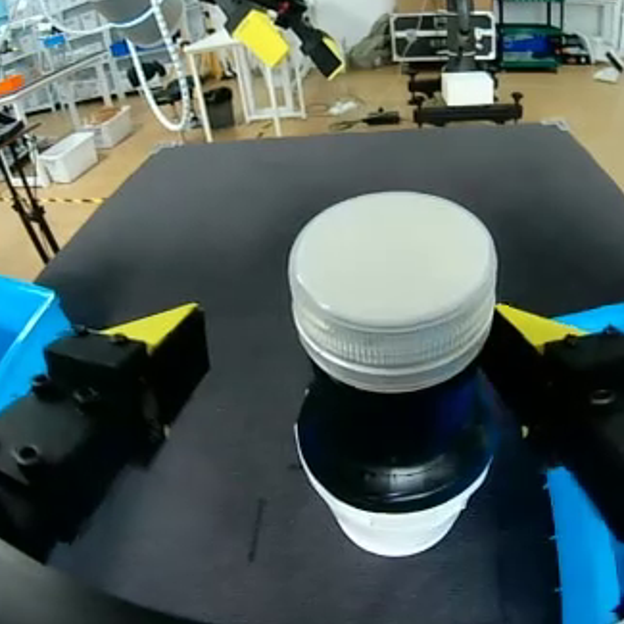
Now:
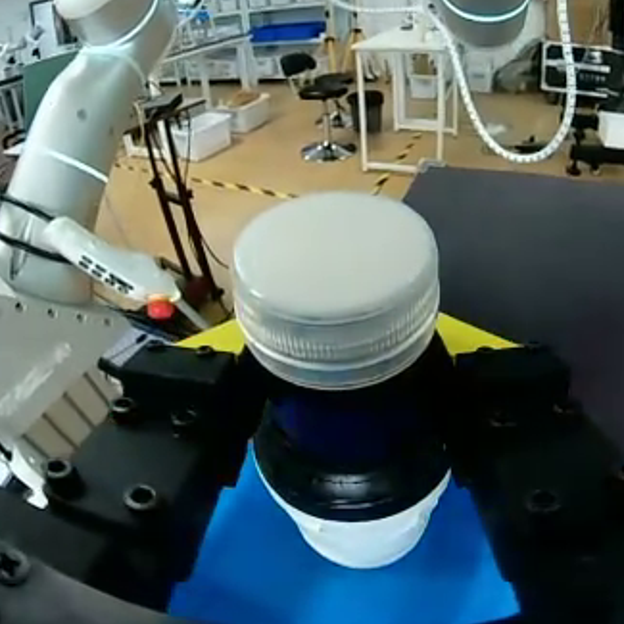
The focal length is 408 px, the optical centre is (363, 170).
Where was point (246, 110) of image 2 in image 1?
[109, 125]
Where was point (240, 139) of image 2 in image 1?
[107, 154]
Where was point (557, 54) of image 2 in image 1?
[403, 25]
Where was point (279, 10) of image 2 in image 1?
hidden
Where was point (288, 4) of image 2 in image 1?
hidden
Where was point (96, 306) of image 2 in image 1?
out of view
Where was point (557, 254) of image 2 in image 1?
[216, 201]
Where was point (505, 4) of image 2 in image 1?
[134, 7]
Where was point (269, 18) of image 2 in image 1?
hidden
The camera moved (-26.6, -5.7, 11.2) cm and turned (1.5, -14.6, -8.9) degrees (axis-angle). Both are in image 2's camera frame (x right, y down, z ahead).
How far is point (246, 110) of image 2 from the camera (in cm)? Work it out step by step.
Same point in image 1: (109, 125)
Lens distortion: too large to triangulate
Depth by eye: about 299.4 cm
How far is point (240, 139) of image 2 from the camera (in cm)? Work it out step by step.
Same point in image 1: (107, 154)
Lens distortion: too large to triangulate
Depth by eye: about 292.0 cm
